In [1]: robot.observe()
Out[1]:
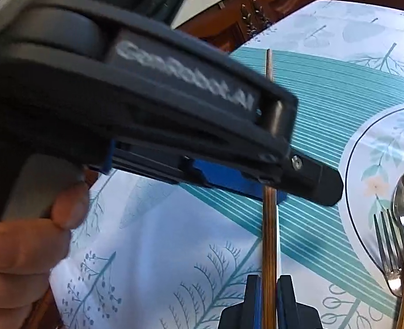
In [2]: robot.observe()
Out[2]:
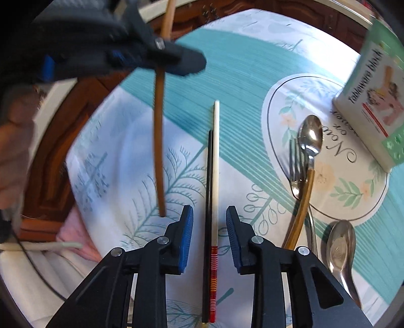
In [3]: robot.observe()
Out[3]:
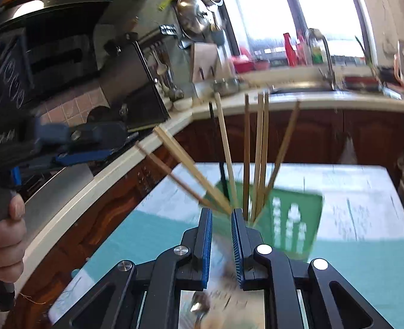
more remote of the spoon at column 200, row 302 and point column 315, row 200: The spoon at column 200, row 302.
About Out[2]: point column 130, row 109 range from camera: 0.20 meters.
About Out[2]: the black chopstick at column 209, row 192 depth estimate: 0.14 meters.
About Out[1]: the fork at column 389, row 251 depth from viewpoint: 0.13 meters.
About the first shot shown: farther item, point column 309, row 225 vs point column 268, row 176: Point column 309, row 225.
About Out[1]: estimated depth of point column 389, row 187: 0.16 meters.
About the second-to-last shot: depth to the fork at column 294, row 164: 0.13 meters.
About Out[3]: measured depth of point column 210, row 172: 0.52 meters.
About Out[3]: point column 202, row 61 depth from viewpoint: 0.93 meters.
